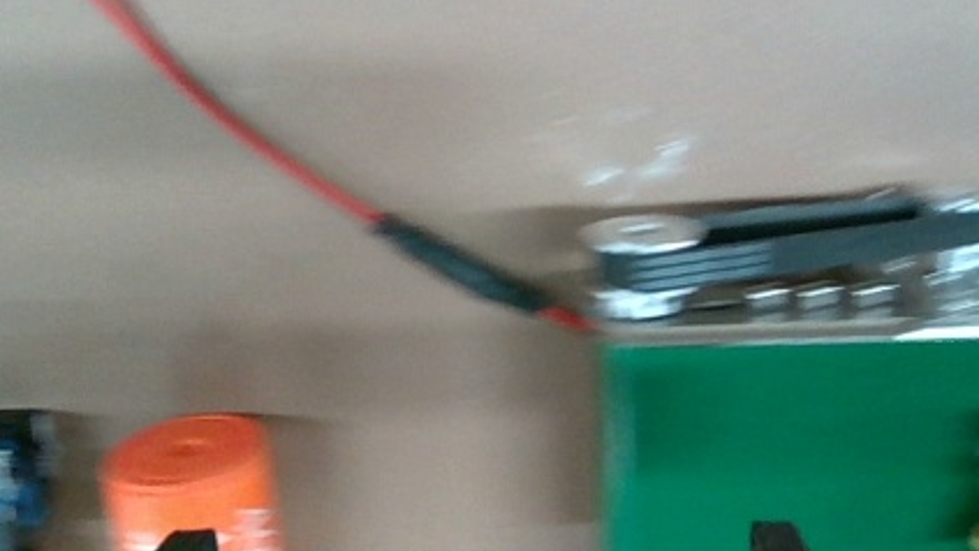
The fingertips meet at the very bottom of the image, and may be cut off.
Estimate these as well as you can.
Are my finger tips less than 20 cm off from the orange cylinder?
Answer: Yes
